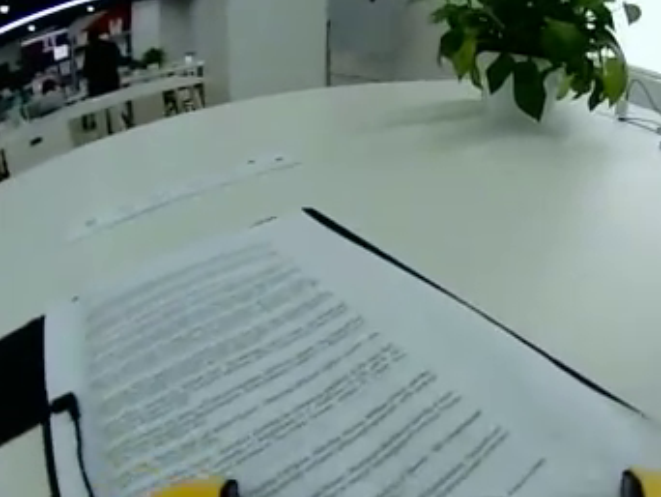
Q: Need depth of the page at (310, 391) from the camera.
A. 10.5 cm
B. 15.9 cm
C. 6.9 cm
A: B
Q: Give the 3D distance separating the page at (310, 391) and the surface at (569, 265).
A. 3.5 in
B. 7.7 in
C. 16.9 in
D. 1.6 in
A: B
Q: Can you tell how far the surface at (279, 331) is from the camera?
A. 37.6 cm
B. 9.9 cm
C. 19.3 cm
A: C
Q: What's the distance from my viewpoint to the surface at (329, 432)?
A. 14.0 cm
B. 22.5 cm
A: A
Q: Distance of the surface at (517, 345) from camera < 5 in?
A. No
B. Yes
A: A
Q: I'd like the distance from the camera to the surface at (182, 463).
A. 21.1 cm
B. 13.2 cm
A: B
